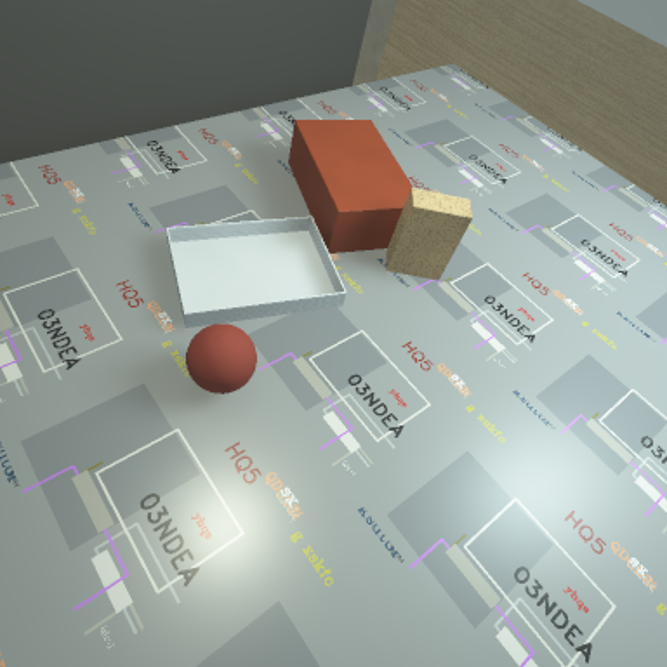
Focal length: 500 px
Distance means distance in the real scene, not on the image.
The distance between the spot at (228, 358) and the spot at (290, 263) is 17.5 centimetres.
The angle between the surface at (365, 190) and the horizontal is 0°.
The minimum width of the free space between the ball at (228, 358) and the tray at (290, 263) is 2.9 centimetres.
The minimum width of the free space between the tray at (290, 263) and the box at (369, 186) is 0.8 centimetres.
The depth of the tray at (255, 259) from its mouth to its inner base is 1.9 centimetres.
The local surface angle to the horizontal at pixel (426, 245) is 90°.
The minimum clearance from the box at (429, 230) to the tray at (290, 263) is 6.5 centimetres.
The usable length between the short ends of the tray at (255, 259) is 15.1 centimetres.
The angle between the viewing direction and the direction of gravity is 39°.
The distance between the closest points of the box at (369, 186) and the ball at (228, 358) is 16.4 centimetres.
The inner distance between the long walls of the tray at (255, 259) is 10.9 centimetres.
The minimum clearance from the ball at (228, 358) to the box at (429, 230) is 19.3 centimetres.
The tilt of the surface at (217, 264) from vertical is 90°.
